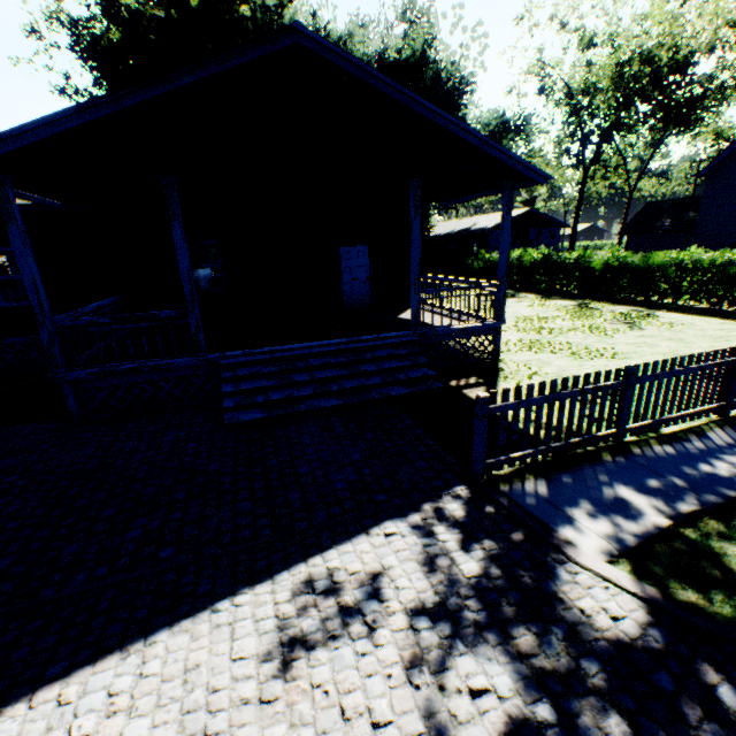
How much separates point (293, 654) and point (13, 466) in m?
5.97

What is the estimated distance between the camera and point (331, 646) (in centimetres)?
295

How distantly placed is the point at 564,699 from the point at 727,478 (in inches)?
156

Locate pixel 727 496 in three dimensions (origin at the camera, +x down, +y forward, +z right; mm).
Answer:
(1527, 4383, 4280)

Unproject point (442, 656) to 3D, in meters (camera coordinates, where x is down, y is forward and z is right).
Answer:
(2.23, 2.85, 0.57)

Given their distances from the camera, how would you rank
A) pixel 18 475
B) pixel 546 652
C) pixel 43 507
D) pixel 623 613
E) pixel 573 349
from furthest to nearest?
pixel 573 349 > pixel 18 475 > pixel 43 507 > pixel 623 613 > pixel 546 652

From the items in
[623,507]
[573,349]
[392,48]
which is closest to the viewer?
[623,507]

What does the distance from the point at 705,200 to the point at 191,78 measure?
32710 millimetres

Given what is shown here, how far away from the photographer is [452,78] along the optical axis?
1404 inches

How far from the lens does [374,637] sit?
3.01 metres

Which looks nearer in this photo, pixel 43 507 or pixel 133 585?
pixel 133 585

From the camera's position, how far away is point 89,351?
329 inches

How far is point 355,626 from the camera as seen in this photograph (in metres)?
3.11

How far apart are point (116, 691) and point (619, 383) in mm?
6469

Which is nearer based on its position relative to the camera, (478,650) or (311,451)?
(478,650)

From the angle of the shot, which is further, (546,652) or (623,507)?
(623,507)

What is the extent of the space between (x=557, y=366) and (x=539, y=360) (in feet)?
1.89

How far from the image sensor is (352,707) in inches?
100

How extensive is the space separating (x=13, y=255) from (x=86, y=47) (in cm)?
2289

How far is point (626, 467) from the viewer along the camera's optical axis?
5.02 meters

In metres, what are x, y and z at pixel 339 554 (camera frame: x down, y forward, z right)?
(1.97, 3.89, -0.30)

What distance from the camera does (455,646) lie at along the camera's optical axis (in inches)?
114

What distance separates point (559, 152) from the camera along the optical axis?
131 feet
